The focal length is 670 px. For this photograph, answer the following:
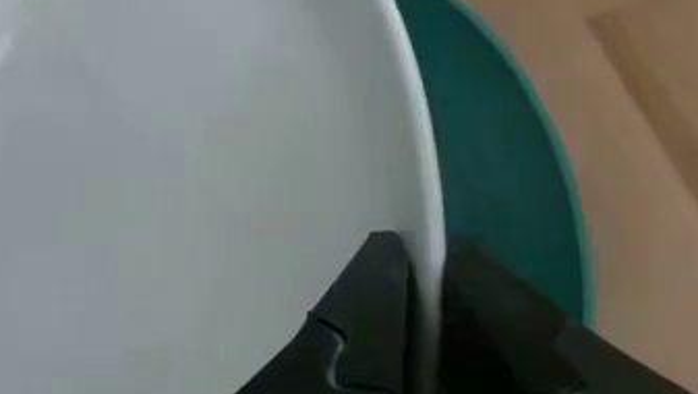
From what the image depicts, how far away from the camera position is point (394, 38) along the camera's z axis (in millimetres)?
109

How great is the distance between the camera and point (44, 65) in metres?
0.191

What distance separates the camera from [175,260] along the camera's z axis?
0.164 metres

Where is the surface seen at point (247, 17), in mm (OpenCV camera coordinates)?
(-23, -41, 154)

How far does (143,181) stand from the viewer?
0.172m

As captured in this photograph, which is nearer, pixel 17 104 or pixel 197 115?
pixel 197 115

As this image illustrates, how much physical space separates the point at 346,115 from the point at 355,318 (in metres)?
0.064

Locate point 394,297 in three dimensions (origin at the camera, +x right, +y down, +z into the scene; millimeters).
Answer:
(6, 12, 81)

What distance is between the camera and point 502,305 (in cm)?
7.9

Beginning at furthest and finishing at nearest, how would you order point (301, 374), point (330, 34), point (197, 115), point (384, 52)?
point (197, 115) → point (330, 34) → point (384, 52) → point (301, 374)

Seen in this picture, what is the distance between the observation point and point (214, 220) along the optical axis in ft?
0.520

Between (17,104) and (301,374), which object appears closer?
(301,374)

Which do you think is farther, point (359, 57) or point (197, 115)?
point (197, 115)

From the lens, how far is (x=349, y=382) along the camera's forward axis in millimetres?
63

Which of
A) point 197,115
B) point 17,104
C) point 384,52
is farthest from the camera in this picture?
point 17,104

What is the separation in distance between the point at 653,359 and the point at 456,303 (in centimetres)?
13.1

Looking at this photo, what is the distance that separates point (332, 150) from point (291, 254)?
2.4cm

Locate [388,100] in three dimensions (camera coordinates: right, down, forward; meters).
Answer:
(0.007, -0.017, 0.116)

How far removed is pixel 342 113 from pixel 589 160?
0.110m

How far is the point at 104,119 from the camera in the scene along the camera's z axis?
0.180 m

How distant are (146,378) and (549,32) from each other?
169mm

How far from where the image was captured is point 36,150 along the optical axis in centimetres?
19.0
